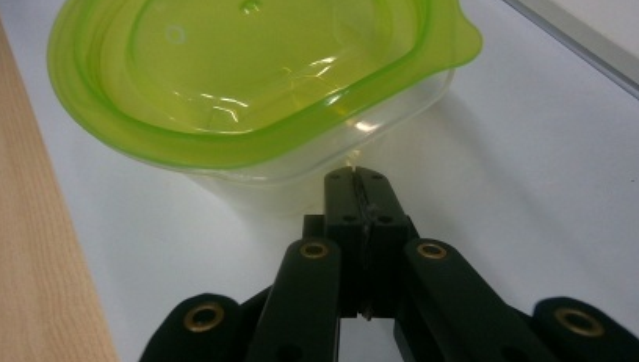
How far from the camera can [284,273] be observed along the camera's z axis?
0.065 meters

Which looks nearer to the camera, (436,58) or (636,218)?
(636,218)

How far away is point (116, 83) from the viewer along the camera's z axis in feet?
0.498

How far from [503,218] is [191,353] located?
118 millimetres

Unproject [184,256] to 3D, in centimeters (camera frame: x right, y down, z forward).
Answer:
(-5.0, 2.8, 12.6)

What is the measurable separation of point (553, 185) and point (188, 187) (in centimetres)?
14.2

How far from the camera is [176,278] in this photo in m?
0.122

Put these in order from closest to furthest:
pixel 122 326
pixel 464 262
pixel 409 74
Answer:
pixel 464 262 < pixel 122 326 < pixel 409 74

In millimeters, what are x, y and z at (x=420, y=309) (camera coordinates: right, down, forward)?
(19, 24, 63)

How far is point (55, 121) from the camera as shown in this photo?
15.3 cm

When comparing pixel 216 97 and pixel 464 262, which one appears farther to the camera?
pixel 216 97

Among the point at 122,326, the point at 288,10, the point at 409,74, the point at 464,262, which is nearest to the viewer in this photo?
the point at 464,262

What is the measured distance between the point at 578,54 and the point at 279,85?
0.465ft

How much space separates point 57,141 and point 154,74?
0.169 feet

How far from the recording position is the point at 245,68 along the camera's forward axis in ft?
0.527

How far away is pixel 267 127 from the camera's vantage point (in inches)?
5.06

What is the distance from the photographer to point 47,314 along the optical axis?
0.444 ft

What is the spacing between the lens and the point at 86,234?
13.1cm

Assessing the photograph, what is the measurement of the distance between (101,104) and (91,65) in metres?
0.030

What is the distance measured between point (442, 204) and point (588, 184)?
0.058 m

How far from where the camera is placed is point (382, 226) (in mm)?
75

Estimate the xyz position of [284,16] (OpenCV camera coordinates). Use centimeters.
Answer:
(-1.8, -8.3, 17.1)

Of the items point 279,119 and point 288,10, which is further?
point 288,10
